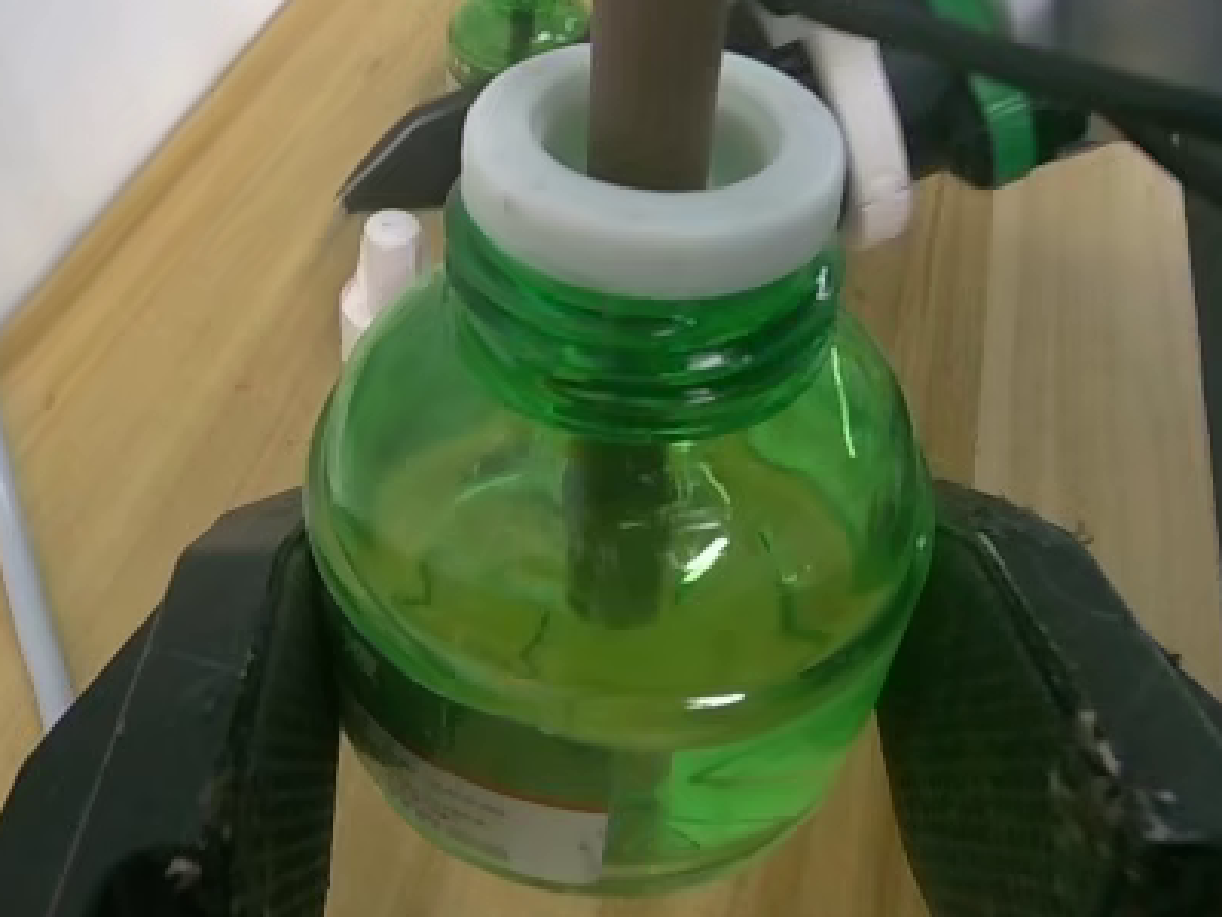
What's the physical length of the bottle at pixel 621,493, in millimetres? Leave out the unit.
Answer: 55
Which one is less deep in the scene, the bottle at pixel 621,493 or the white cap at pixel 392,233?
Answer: bottle
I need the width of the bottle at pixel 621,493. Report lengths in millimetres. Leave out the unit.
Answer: 39
